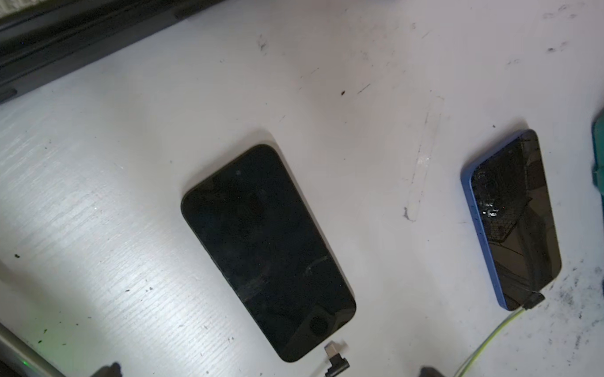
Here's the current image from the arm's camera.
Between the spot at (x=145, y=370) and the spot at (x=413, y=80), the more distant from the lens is the spot at (x=413, y=80).
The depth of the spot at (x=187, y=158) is 18 cm.
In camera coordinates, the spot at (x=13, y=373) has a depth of 15 cm.
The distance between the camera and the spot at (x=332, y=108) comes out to 21 cm.
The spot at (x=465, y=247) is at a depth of 27 cm.
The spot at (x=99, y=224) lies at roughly 17 cm from the camera.
